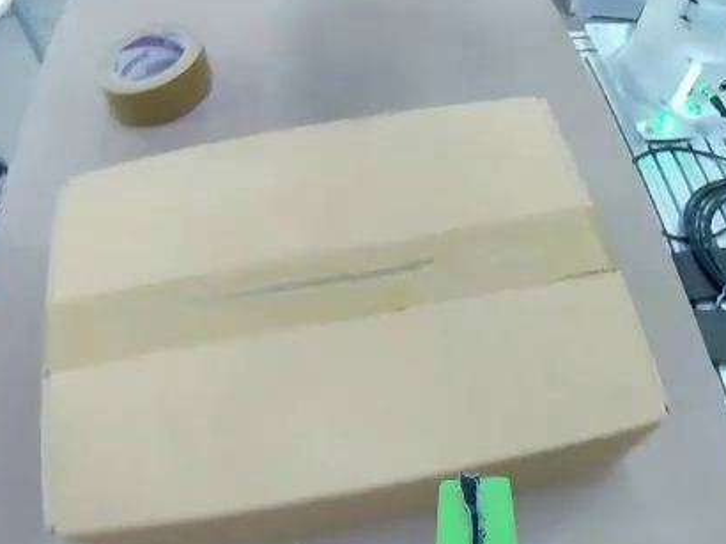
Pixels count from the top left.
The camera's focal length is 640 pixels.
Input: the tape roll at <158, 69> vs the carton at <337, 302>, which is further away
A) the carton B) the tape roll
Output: B
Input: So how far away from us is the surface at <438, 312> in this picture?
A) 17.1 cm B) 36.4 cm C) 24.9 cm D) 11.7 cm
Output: B
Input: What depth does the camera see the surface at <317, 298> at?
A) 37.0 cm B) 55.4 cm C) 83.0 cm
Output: A
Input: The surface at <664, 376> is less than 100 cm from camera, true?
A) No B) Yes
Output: B
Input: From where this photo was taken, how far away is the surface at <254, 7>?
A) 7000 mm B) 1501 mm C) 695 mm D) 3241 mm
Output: C
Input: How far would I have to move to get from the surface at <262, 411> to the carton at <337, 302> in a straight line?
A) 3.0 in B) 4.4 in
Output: A
